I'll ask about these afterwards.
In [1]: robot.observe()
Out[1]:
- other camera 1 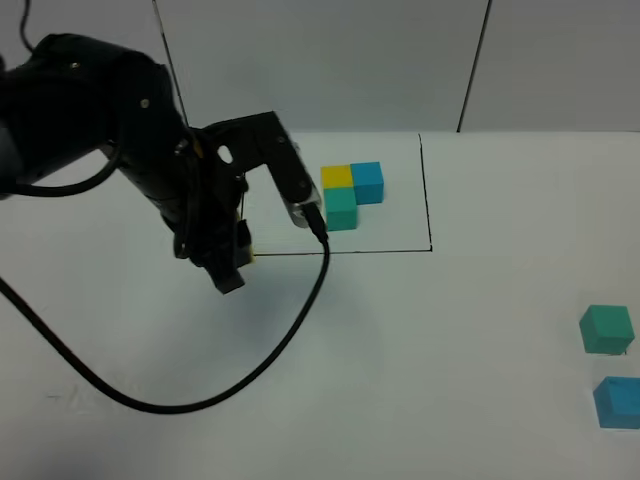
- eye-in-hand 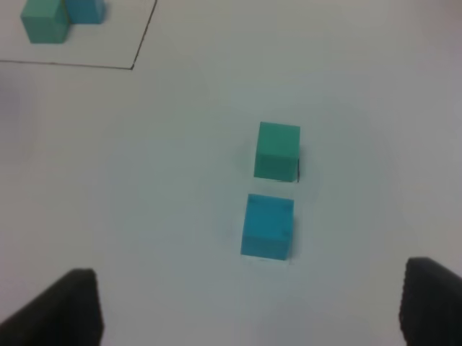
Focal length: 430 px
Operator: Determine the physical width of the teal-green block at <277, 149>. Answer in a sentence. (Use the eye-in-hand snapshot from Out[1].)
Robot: The span of the teal-green block at <277, 149> from edge to edge is 3.9 centimetres.
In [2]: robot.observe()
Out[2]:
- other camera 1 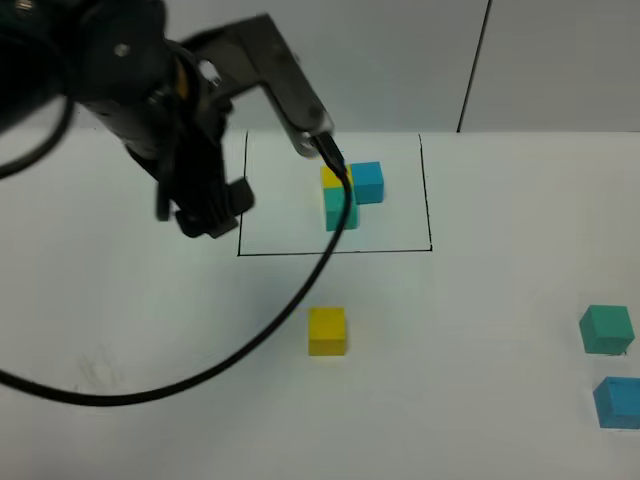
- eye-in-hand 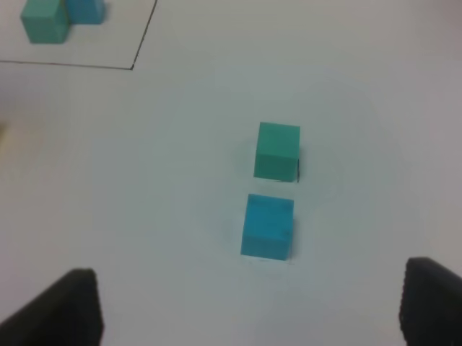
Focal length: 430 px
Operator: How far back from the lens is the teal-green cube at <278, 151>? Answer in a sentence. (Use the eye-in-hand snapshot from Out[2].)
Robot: The distance from the camera to the teal-green cube at <278, 151> is 39.9 centimetres.
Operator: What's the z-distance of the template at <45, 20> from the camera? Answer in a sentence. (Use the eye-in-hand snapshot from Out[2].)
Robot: In camera coordinates, the template at <45, 20> has a depth of 50.2 centimetres.
